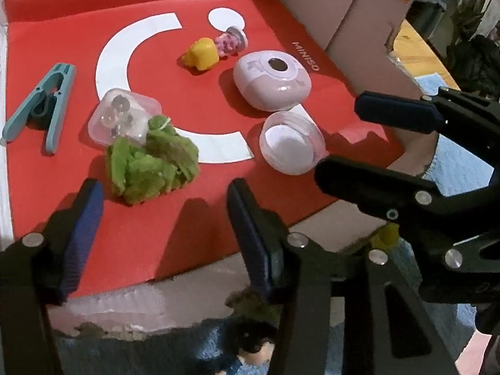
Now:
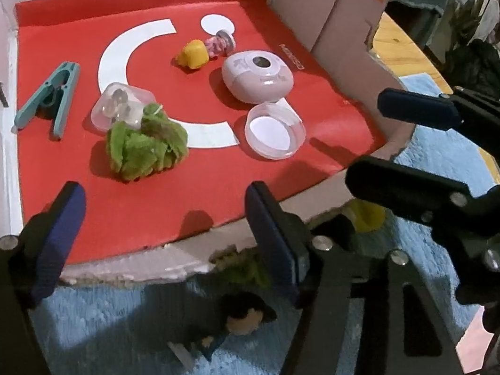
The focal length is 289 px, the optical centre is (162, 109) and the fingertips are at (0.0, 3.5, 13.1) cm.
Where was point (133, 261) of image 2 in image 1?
[140, 296]
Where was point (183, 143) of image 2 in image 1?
[193, 162]
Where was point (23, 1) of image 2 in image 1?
out of view
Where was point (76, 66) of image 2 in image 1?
[71, 68]
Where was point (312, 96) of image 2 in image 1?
[328, 101]
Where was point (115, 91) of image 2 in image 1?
[115, 98]
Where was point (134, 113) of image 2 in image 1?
[138, 124]
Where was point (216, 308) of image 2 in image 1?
[227, 340]
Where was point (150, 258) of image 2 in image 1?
[159, 292]
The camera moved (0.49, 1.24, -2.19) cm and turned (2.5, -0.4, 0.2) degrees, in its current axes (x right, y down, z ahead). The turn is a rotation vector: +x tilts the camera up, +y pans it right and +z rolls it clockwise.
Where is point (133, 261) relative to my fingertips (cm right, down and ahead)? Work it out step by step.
Same point in image 1: (140, 296)
Lens distortion: too large to triangulate
Depth by eye ≈ 11.5 cm
Right of the camera ≈ -1.3 cm
Down from the camera ≈ 6.7 cm
Offset = (right, down, depth) − fingertips = (-1.3, 6.7, 11.5) − (0.0, 3.5, 13.1) = (-1.3, 3.2, -1.6) cm
Between the fingers? no
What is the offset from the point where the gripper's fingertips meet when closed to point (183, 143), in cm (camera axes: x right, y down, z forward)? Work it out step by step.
Same point in image 1: (193, 162)
Lens distortion: small
With the camera's turn undone = (193, 162) rotated by (-2.5, 0.4, -0.2) degrees = (196, 175)
Parallax in y = 175 − 143 = 32 px
Pixels from centre = 175 − 109 = 66 px
Depth = (focal length × move down − pixels from centre × move ahead) / parallax = (289 × 1.24 − 66 × (-2.19)) / 32 = (358.36 − (-144.54)) / 32 = 502.9 / 32 = 15.7 cm
Right of the camera = (x − centre x) × depth / focal length = (183 − 162) × 15.7 / 289 = 1.1 cm
Down from the camera = (y − centre y) × depth / focal length = (143 − 109) × 15.7 / 289 = 1.8 cm
Offset = (right, down, depth) − fingertips = (1.1, 1.8, 15.7) − (0.0, 3.5, 13.1) = (1.1, -1.7, 2.6) cm
Between the fingers? no
